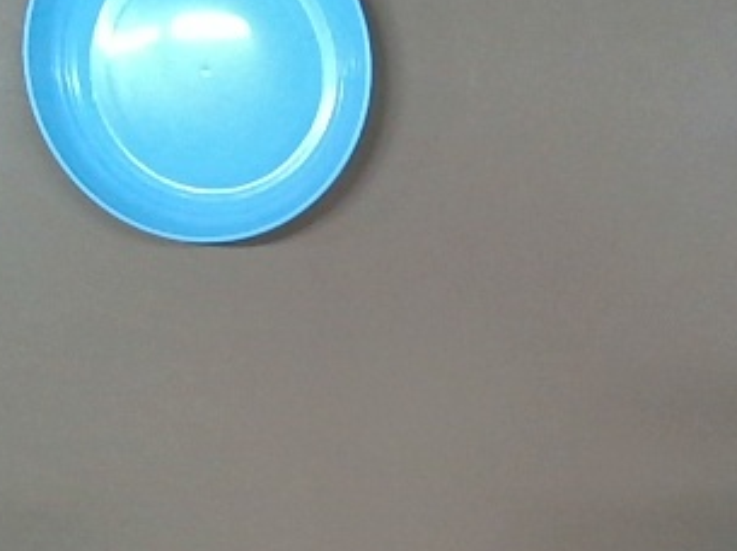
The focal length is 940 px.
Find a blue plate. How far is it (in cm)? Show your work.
Location: (199, 66)
Edge pixels: (25, 60), (370, 60)
Size in pixels = 370 − 25 = 345 px
True size ≈ 20.0 cm
Distance = focal length × true size ÷ size in pixels = 940 × 20.0 ÷ 345 = 54.5 cm
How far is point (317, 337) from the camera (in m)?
0.594
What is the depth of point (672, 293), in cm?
58.5
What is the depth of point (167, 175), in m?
0.563
